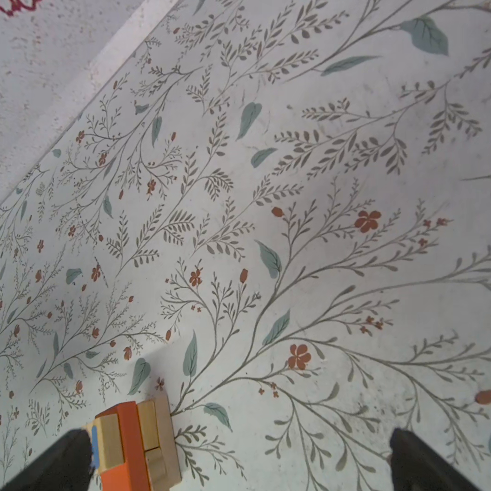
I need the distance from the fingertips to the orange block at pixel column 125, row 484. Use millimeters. 149 millimetres
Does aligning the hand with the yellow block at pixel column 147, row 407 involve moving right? no
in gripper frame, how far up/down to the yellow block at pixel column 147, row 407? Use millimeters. down by 102 millimetres
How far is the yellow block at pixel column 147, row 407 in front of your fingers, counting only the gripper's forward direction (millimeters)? 104 millimetres
